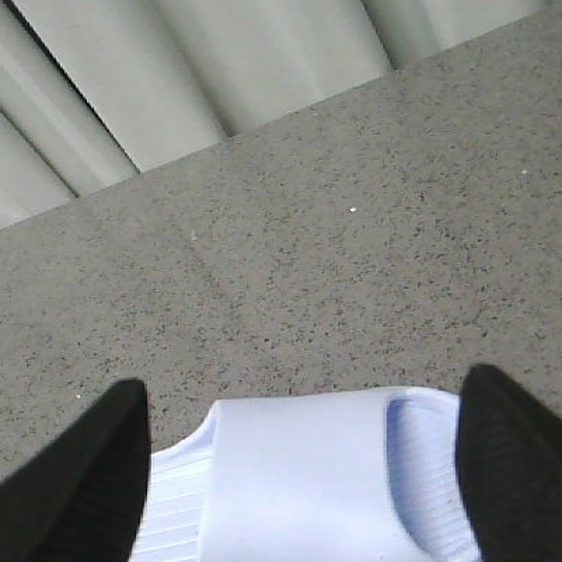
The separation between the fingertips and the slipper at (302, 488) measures 6.8 in.
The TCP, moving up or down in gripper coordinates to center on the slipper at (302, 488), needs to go 4.7 in down.
